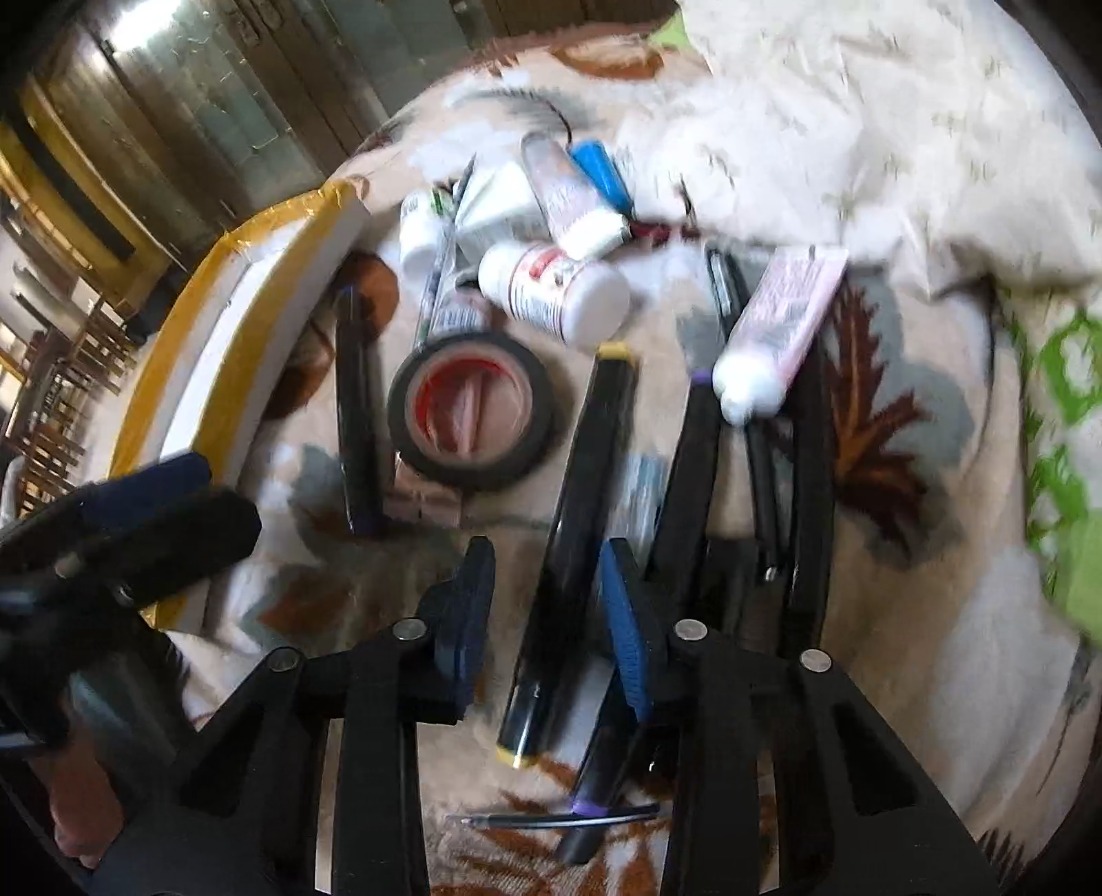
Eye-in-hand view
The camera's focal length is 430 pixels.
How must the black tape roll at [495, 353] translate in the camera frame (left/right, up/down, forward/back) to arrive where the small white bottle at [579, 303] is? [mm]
30 to the right, 15 up, 11 back
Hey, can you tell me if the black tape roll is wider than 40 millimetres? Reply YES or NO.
YES
